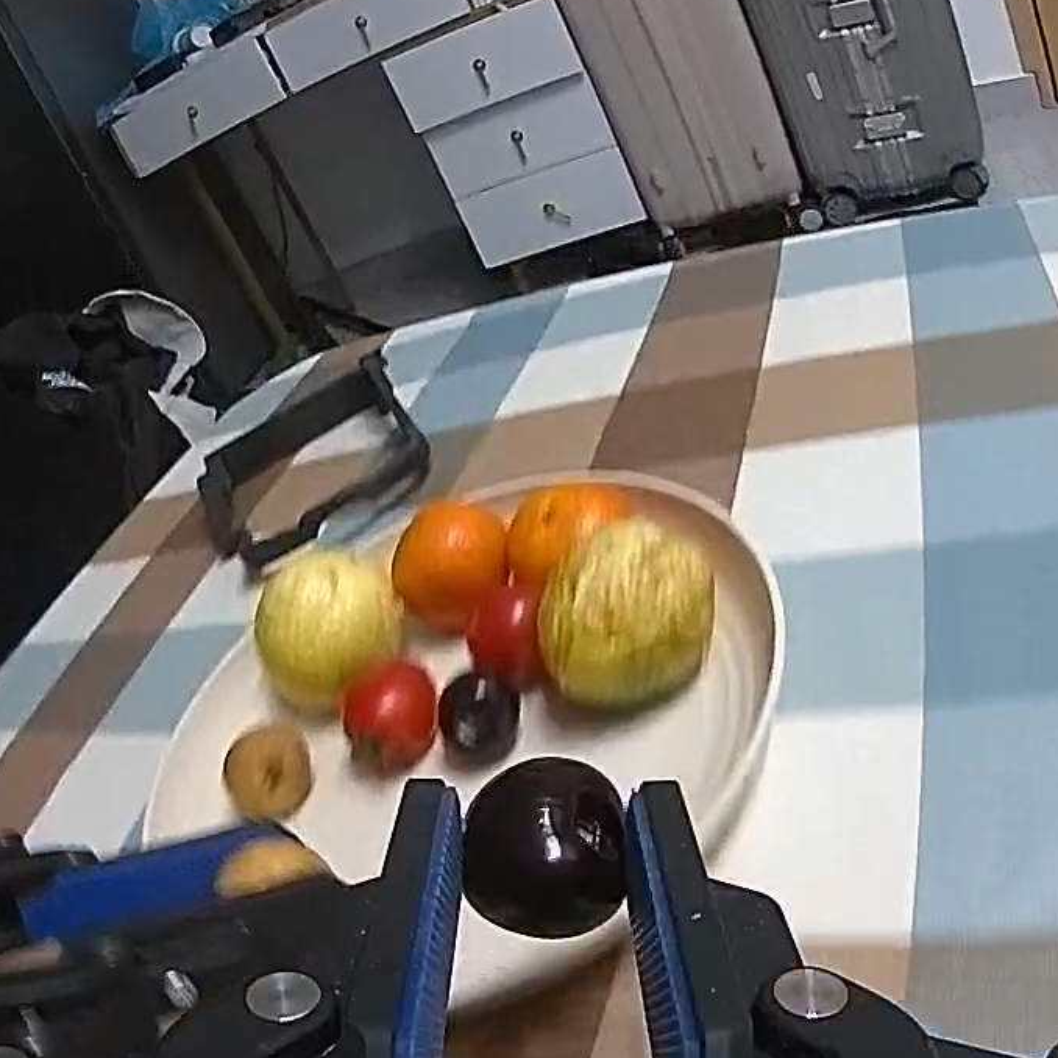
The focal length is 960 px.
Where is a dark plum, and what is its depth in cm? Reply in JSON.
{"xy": [545, 849], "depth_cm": 11.8}
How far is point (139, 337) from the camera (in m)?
1.058
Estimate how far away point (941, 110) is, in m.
1.389
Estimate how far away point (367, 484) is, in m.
0.399
